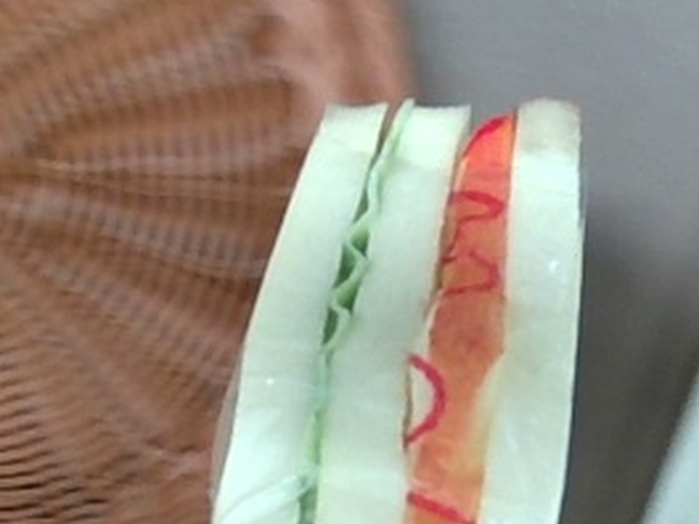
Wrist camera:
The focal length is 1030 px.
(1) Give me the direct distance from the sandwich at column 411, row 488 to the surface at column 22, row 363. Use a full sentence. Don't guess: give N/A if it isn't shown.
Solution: A string stretched from the sandwich at column 411, row 488 to the surface at column 22, row 363 would measure 8.1 inches.
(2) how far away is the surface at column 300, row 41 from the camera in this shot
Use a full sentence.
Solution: From where the picture was taken, the surface at column 300, row 41 is about 10.8 inches away.
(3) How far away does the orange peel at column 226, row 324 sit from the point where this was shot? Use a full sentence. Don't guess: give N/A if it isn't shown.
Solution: N/A
